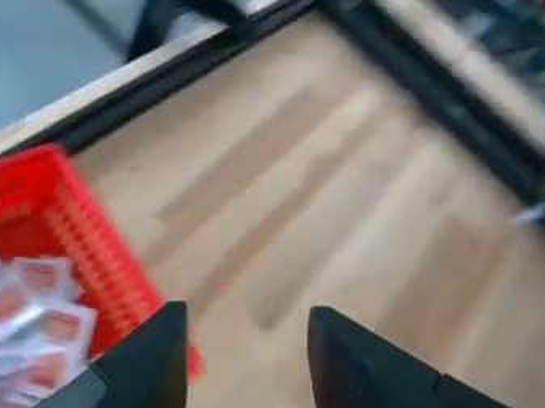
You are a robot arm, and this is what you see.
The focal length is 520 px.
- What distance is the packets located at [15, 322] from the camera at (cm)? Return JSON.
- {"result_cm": 26.2}
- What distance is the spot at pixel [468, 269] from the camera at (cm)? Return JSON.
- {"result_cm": 48.5}
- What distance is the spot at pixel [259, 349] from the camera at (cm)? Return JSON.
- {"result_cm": 34.3}
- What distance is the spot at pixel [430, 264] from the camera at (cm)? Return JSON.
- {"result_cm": 46.5}
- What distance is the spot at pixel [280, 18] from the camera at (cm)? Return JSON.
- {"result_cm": 53.1}
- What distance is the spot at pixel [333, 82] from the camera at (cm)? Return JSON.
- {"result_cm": 53.5}
